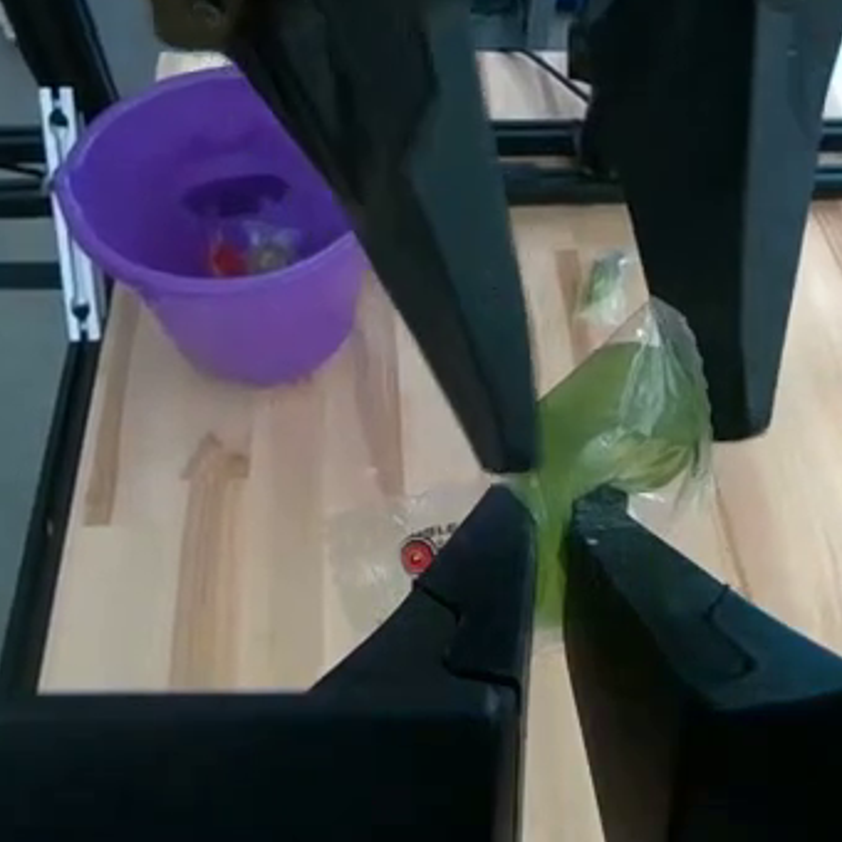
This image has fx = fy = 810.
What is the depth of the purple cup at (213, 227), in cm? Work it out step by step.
Real span ≈ 17.7 cm
Opposite edges: (117, 104), (320, 363)
Span in the image = √((320 - 117)² + (363 - 104)²) = 329 px
Distance = focal length × real span / span in the image = 810 × 17.7 / 329 = 43.6 cm
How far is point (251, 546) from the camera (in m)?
0.444
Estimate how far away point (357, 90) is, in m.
0.087
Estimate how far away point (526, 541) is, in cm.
8.8
